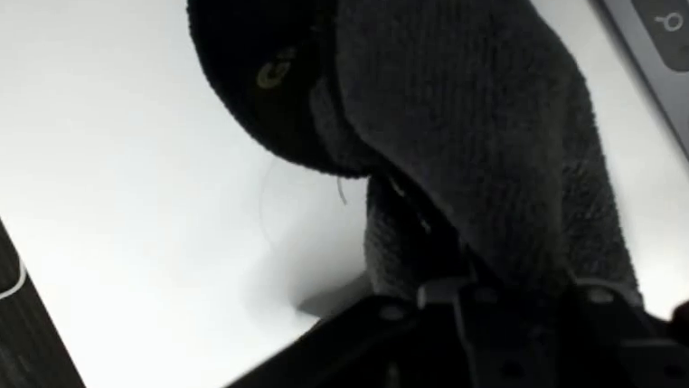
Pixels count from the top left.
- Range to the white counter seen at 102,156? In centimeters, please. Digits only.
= 23.8
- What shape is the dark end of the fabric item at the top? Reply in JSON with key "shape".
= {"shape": "rounded"}
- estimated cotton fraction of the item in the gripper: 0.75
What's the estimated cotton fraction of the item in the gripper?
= The item's estimated cotton fraction is 0.75.
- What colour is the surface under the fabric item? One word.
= White
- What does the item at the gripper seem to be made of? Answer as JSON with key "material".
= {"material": "knitted fabric"}
